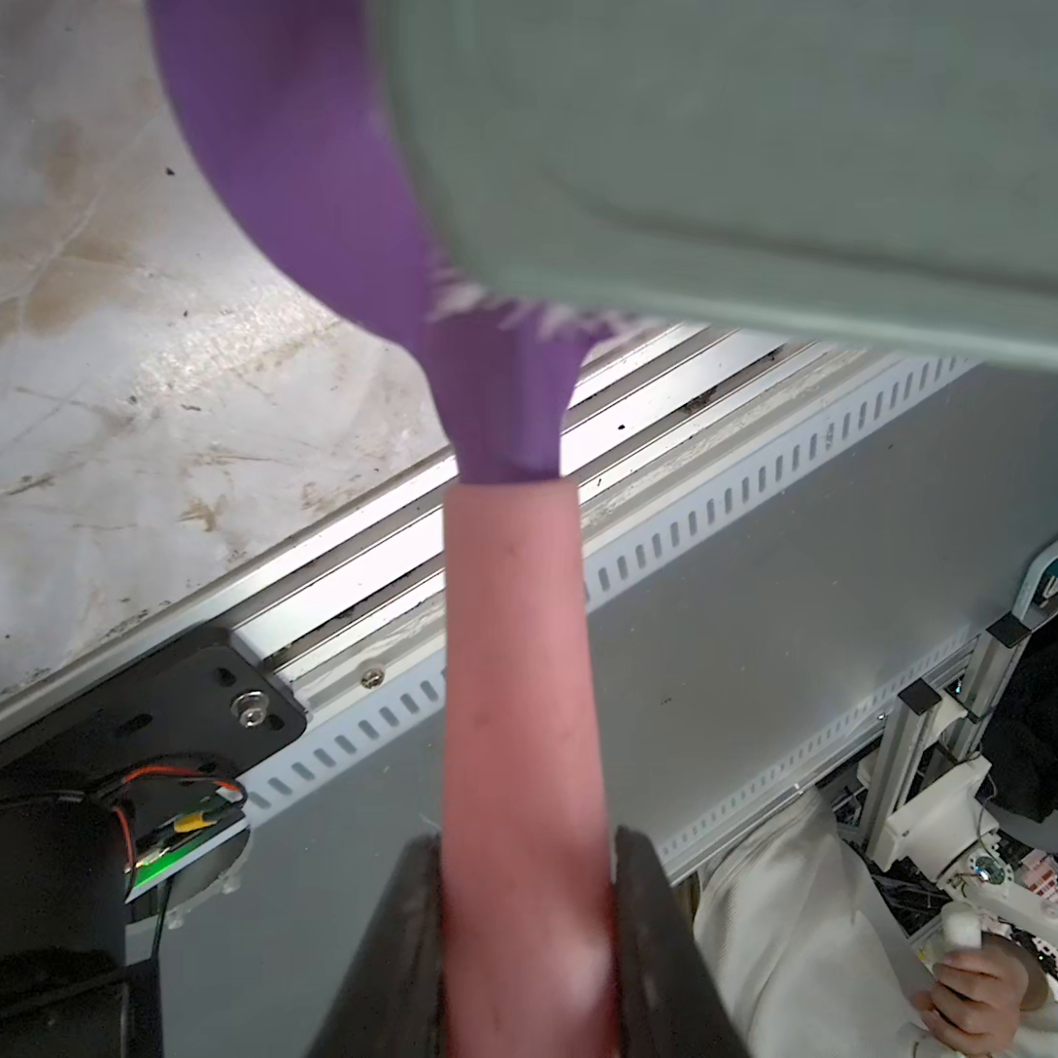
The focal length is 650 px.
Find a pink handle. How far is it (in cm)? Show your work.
Position in the image: (526, 861)
Edges: (444, 773), (601, 768)
Apparent size = sqrt((601 - 444)^2 + (773 - 768)^2) = 157 px
True size ≈ 1.9 cm
Depth = focal length * true size / apparent size = 650 * 1.9 / 157 = 7.9 cm
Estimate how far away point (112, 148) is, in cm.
15.6
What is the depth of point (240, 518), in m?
0.223
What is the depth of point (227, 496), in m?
0.217
